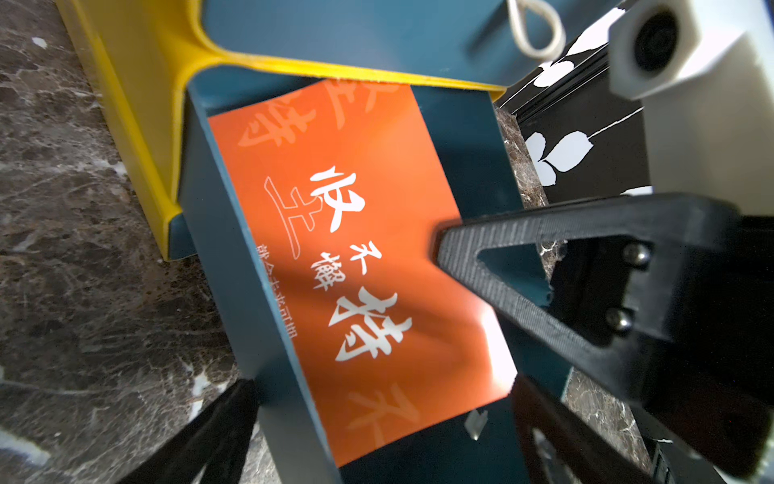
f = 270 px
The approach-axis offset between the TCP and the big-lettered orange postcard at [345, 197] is 0.036 m.
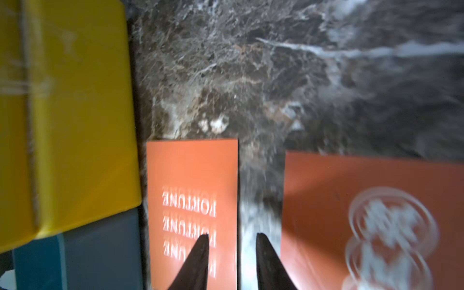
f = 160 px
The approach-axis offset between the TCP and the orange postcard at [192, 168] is 0.057 m.
